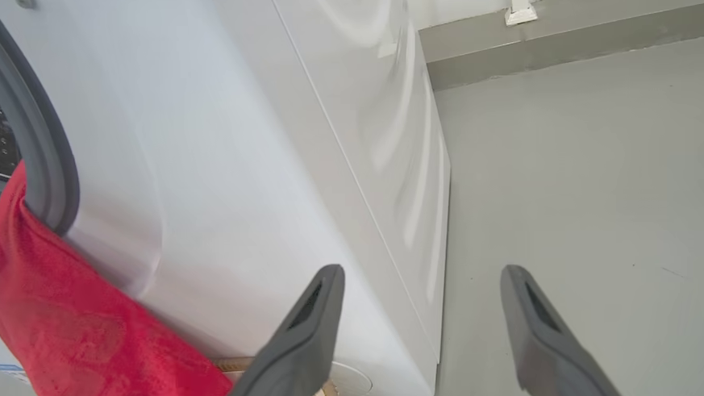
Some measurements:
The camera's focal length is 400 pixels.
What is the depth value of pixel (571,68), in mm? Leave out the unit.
796
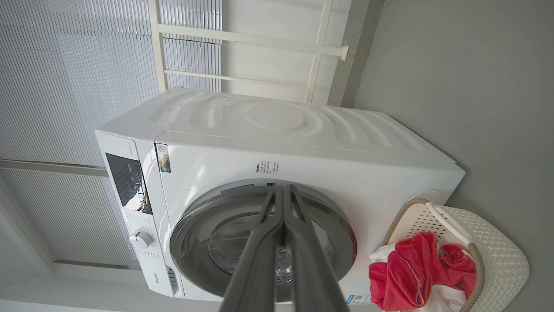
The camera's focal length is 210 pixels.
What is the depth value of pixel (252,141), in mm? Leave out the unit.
461
